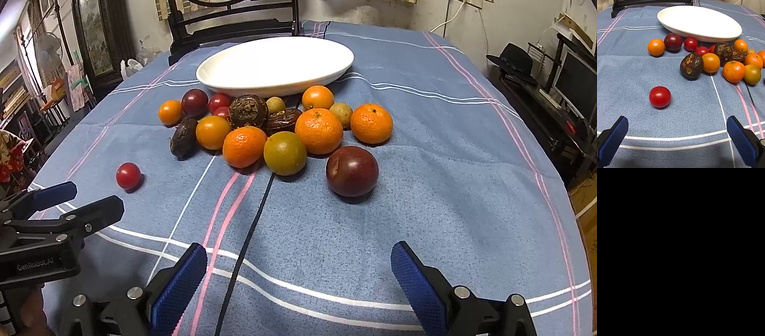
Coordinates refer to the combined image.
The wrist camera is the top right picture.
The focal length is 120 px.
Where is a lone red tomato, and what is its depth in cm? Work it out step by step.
Position in the image: (660, 96)
Opposite edges: (660, 85), (660, 109)
Apparent span = 109 - 85 = 24 px
True span ≈ 3.2 cm
Distance = focal length × true span / apparent span = 120 × 3.2 / 24 = 16.0 cm
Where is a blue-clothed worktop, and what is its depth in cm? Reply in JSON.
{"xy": [600, 72], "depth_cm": 20.8}
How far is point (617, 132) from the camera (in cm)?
8.3
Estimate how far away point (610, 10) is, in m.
0.455
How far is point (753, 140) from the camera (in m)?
0.065
